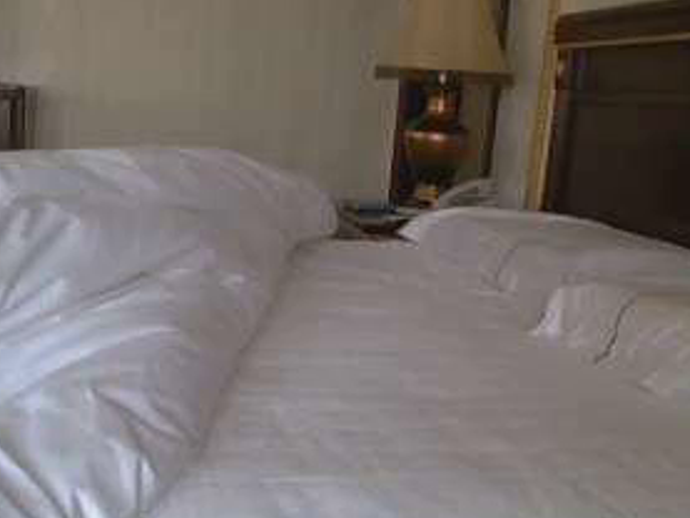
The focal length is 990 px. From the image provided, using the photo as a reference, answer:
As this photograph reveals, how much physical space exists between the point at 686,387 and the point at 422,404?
0.35m

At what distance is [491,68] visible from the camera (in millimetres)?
2976

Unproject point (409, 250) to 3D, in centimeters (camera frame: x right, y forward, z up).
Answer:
(15.3, 235.3, 1.7)

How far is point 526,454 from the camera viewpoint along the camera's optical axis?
3.283 feet

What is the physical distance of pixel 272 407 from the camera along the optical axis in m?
1.09

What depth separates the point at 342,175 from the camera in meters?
4.37

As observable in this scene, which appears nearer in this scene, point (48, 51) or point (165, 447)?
point (165, 447)

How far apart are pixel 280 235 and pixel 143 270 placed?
21.74 inches

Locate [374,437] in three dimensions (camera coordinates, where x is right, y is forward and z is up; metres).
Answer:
(0.031, 1.017, -0.187)

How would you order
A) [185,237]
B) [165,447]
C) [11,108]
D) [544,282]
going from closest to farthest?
1. [165,447]
2. [185,237]
3. [544,282]
4. [11,108]

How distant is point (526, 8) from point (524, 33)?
7.9cm

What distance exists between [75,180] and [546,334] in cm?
83.9

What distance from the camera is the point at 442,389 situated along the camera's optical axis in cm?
122.8

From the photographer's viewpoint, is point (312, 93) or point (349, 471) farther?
point (312, 93)

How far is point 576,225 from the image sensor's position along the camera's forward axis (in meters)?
2.23

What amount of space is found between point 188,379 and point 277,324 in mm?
584

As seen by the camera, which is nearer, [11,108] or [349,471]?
[349,471]

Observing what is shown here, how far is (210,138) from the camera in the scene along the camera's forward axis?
4229 millimetres

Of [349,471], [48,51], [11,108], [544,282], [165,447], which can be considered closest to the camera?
[165,447]

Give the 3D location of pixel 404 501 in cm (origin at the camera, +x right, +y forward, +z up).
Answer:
(5.3, 86.3, -21.7)

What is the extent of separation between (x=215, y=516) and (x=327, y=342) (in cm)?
63.8

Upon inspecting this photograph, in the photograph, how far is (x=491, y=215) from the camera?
2.32 meters

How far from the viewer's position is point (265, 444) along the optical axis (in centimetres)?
96.8
